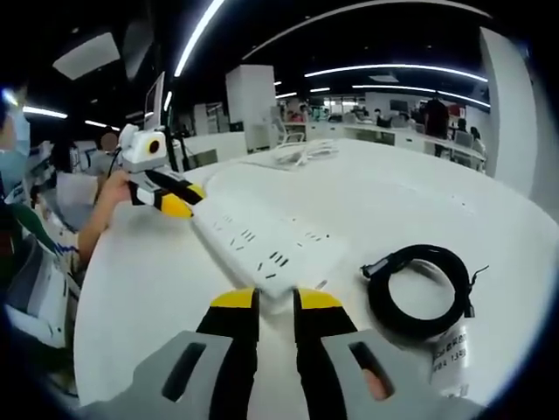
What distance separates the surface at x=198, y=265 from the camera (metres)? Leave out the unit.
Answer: 0.182
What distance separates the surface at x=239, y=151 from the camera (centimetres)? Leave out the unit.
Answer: 213.2
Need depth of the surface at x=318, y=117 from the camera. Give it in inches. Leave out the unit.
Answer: 163.9
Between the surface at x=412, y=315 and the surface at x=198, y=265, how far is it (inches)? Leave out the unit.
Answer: 8.3
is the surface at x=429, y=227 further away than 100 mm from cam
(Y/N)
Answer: Y
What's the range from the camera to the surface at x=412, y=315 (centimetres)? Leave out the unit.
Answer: 9.9
